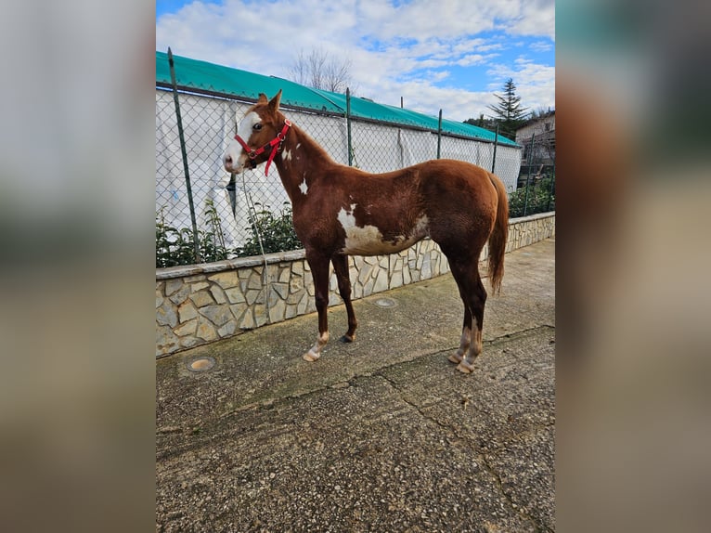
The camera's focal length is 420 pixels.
How much length does the metal fence post at <185, 157> have? Roughly is fine. Say it as you would aloud.

Six feet.

Looking at this photo, is the metal fence post at <185, 157> or the horse at <379, 214> farther from where the picture was taken?

The metal fence post.

